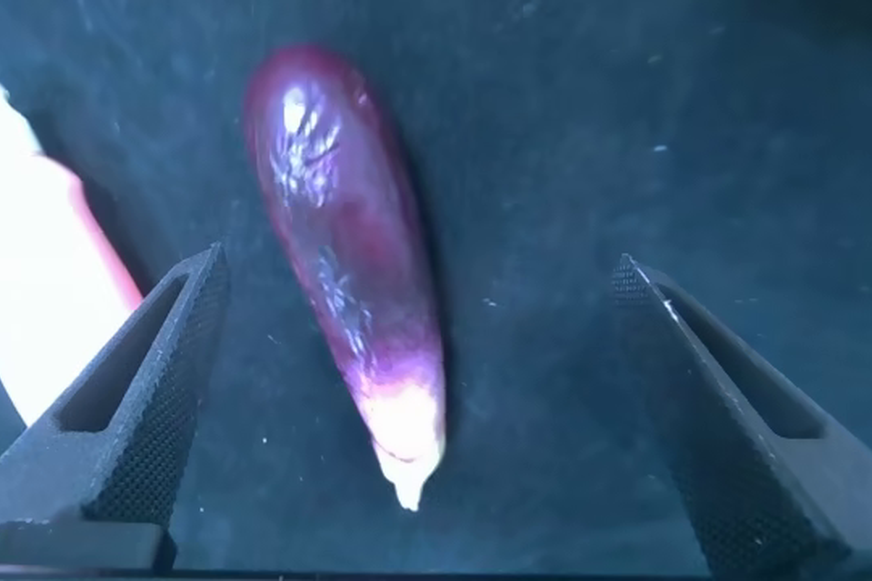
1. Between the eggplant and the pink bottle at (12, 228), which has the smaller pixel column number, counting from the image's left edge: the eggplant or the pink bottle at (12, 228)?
the pink bottle
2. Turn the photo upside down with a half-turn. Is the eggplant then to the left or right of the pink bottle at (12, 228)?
left
